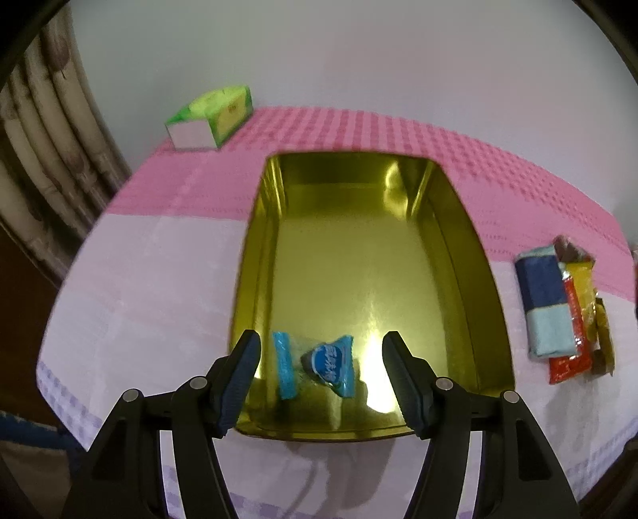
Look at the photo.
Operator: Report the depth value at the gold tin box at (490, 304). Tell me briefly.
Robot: About 6 inches from the camera.
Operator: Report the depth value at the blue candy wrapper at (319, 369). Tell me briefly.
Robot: About 6 inches from the camera.
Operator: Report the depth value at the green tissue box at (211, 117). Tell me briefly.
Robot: About 11 inches from the camera.
